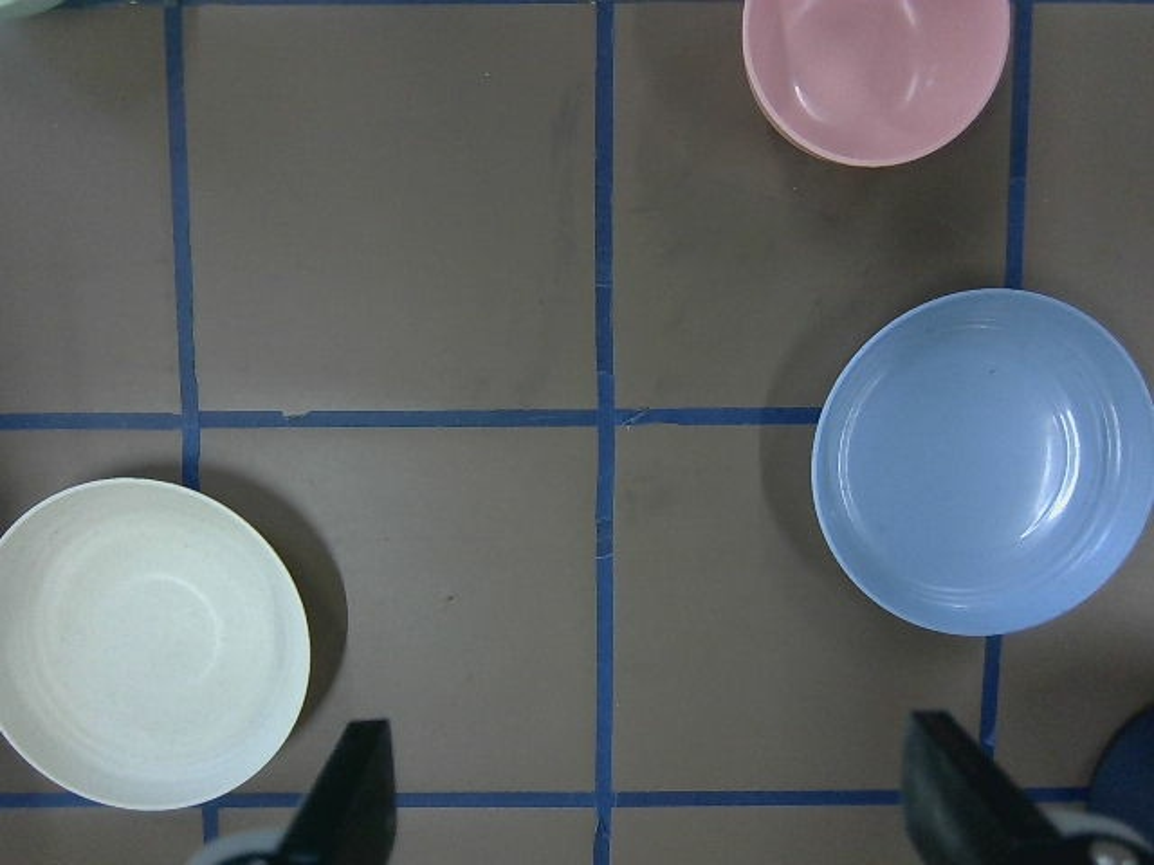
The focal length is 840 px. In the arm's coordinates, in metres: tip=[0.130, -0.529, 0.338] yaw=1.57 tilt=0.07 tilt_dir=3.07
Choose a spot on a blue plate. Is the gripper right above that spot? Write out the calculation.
Blue plate: pixel (983, 462)
Where the gripper would land: (600, 502)
Error right in the picture ≈ 0.227 m
Error up in the picture ≈ 0.019 m
Picture right, in the arm's axes = (cos(yaw), sin(yaw)) = (cos(1.57), sin(1.57)) = (0.001, 1.000)
Picture up, in the arm's axes = (-sin(yaw), cos(yaw)) = (-1.000, 0.001)
Move = error right × picture right + error up × picture up = 0.227 × (0.001, 1.000) + 0.019 × (-1.000, 0.001) = (-0.019, 0.227) m
Target = tip + move = (0.130, -0.529) + (-0.019, 0.227) = (0.111, -0.302) m
Distance to move = √((-0.019)² + 0.227²) = 0.228 m
Lined up (within 0.02 m)? 0.228 ≥ 0.02, so no
